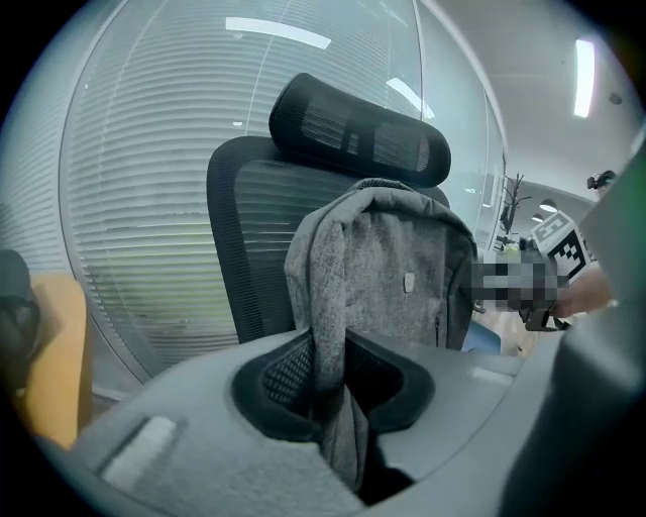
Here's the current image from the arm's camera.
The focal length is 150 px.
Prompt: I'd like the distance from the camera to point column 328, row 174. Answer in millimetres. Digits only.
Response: 250

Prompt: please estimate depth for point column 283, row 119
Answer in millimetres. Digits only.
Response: 162

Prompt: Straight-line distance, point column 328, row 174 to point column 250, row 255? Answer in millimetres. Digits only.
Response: 192

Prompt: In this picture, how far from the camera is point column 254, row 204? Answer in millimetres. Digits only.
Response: 219

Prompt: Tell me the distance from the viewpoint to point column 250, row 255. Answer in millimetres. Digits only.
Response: 231

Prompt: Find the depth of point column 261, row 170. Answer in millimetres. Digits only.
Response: 211

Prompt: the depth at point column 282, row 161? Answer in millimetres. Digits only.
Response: 218

